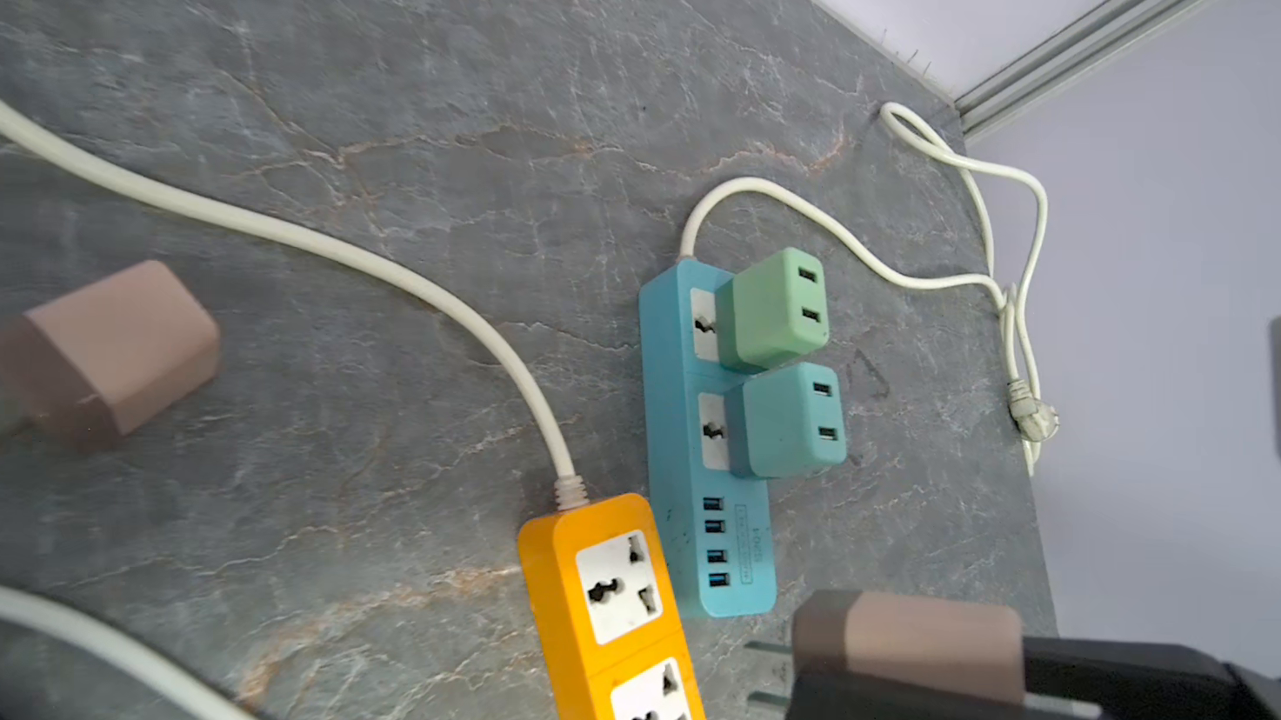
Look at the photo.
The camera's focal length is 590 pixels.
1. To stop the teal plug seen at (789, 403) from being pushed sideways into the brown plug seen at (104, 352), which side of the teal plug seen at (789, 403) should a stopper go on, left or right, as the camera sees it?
left
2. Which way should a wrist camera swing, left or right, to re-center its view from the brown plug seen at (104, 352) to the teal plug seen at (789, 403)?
right
